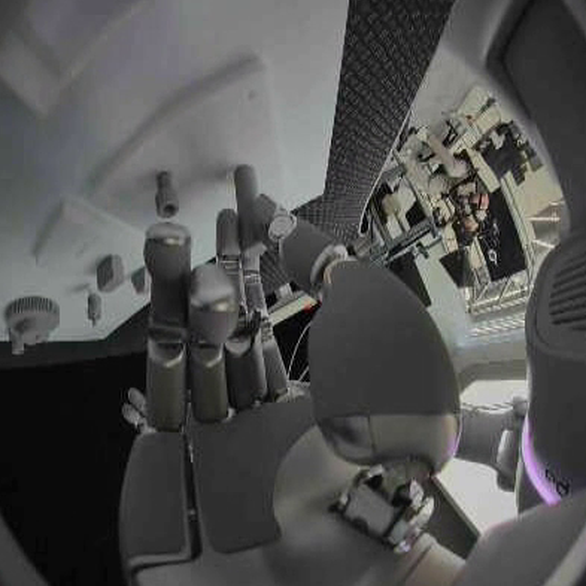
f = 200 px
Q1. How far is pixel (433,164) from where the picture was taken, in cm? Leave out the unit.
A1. 197.1

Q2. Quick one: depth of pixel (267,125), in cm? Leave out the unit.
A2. 10.9

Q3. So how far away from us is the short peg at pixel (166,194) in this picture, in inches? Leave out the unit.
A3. 3.5

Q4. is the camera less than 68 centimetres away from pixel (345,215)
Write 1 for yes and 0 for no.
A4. 1

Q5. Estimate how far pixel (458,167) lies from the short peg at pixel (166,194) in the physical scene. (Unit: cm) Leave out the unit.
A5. 261.2

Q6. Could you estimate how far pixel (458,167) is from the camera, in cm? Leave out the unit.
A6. 157.6

